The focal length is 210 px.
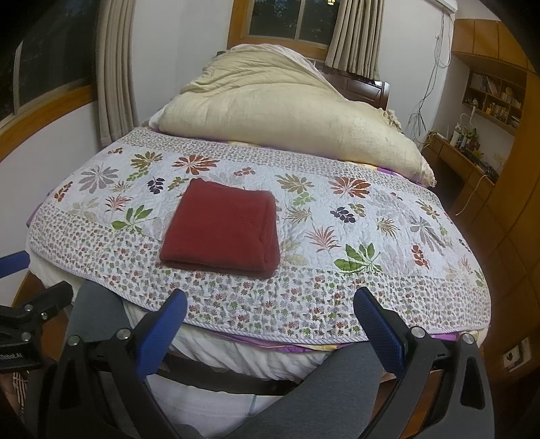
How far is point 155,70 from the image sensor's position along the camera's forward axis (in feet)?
4.133

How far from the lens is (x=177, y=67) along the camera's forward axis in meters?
1.613

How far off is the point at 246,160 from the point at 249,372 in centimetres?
73.7

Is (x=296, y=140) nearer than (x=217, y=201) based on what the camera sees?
No

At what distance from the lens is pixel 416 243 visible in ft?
1.766

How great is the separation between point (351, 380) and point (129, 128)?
6.081 feet

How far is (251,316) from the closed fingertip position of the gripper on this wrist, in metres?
0.278

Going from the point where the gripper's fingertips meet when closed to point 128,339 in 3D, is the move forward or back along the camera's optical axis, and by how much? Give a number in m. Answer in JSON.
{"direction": "back", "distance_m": 0.068}

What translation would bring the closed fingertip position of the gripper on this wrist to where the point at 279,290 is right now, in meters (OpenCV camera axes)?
(0.020, 0.086, 0.275)

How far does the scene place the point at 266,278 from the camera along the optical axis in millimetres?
418

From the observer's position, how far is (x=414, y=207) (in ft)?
2.225

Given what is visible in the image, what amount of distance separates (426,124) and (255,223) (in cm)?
259.9

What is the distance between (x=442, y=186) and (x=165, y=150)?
250.8cm

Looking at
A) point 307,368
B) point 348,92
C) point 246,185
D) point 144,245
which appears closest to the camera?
point 307,368

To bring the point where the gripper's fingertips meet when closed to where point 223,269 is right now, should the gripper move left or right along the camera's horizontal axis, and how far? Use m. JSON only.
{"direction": "left", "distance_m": 0.095}

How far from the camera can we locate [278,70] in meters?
0.928

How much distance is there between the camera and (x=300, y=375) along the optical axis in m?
0.363

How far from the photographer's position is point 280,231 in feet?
1.733

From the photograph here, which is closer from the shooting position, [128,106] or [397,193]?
[397,193]

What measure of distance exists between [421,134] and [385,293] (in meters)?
2.463

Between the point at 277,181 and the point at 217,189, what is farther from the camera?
the point at 277,181

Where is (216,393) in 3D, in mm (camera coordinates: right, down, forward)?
(-96, 295, 278)

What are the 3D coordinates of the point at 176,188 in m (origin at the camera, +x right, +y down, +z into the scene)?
(-0.288, -0.127, 0.589)

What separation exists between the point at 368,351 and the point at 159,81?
2387 mm

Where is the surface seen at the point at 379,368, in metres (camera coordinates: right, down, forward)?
(0.204, 0.256, 0.278)

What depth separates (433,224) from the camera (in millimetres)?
616

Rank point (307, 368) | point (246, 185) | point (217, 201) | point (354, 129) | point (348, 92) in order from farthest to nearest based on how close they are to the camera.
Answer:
point (348, 92)
point (354, 129)
point (246, 185)
point (217, 201)
point (307, 368)
